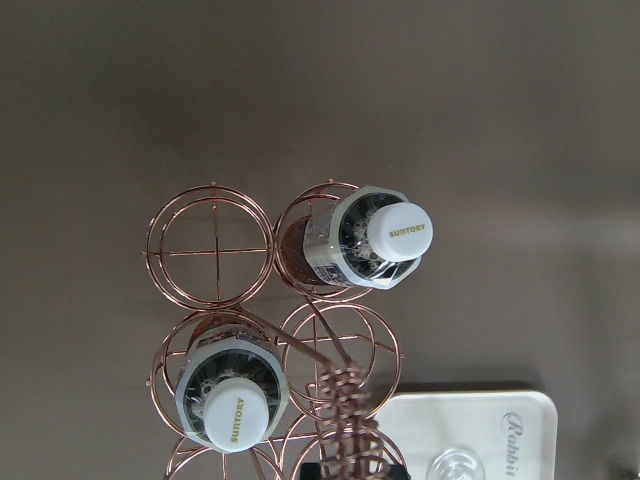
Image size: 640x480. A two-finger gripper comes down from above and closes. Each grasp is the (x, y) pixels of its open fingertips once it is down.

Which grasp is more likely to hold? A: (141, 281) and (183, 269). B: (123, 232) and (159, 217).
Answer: A

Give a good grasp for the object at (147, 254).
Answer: [[143, 281], [179, 267]]

